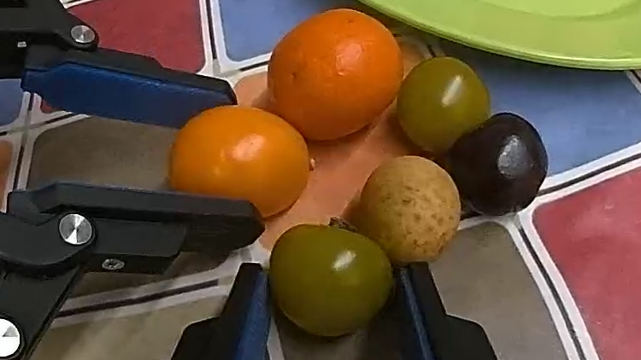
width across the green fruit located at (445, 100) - 2.7 centimetres
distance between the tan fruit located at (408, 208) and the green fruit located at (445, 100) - 3.7 centimetres
